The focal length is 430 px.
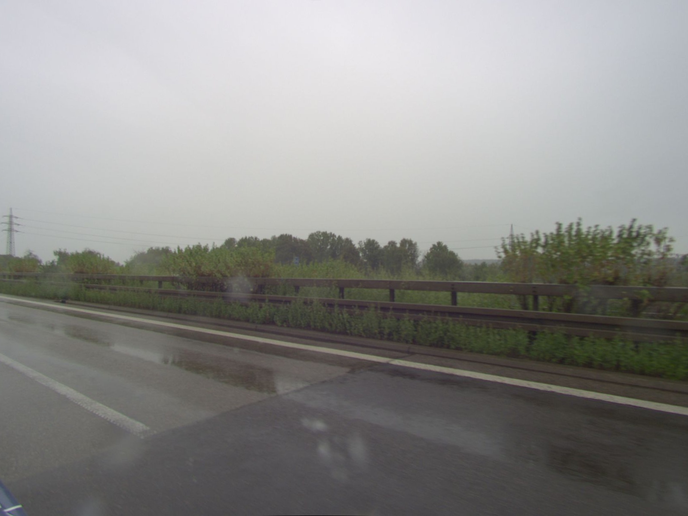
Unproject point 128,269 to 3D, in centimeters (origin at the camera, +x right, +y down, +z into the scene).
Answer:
(-854, 44, 1651)

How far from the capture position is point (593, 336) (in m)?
6.33

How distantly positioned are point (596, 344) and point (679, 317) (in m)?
1.11

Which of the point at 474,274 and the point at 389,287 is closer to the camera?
the point at 389,287

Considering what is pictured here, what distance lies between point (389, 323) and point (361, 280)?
1163mm

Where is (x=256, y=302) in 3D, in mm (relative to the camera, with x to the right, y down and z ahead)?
(-2146, 1061, 10452)

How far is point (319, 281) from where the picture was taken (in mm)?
9610

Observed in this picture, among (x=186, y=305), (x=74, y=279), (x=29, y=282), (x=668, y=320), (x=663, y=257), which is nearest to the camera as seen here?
(x=668, y=320)

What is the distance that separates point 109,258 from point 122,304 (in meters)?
3.80

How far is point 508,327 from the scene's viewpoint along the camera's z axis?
22.7 ft

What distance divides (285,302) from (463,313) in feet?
13.7

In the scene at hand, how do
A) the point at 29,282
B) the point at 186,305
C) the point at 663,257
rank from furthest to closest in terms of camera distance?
the point at 29,282 > the point at 186,305 > the point at 663,257

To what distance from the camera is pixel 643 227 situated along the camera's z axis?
6297 millimetres

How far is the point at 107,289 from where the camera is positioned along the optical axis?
15.6m

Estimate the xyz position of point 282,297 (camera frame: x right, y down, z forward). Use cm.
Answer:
(-146, 90, 1005)

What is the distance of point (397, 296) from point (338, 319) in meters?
1.29

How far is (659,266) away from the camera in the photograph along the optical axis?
6.20m

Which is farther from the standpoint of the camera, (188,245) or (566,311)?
(188,245)

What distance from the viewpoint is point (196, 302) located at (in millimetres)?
11922

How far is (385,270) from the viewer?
977 cm

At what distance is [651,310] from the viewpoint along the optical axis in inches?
248

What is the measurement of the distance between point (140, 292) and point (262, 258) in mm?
5703

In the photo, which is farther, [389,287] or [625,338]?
[389,287]
